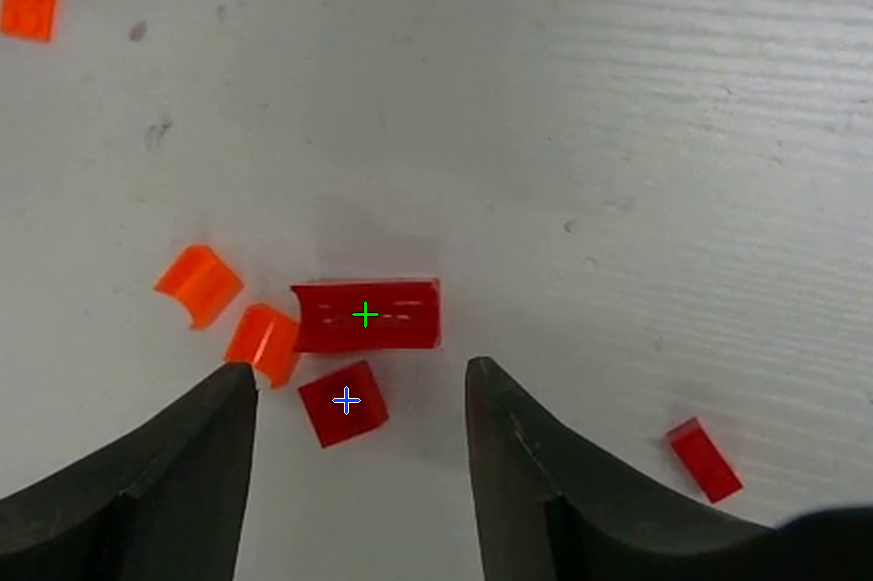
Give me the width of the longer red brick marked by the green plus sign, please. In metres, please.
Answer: about 0.016 metres
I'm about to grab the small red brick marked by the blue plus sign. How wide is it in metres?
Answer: about 0.019 metres
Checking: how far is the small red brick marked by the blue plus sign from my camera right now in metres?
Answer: about 0.187 metres
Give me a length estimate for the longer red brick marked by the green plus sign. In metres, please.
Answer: about 0.033 metres
